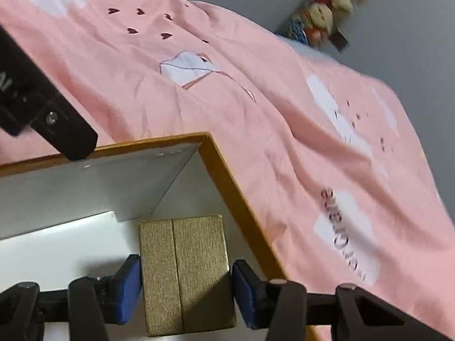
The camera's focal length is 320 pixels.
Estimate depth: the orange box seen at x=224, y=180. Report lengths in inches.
It's roughly 7.4 in from the lens.

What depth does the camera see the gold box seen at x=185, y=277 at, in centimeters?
Around 12.6 cm.

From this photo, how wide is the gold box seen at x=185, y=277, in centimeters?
I'd put it at 3.5 cm.

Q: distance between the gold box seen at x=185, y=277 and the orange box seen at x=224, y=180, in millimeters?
Best guess: 77 mm.

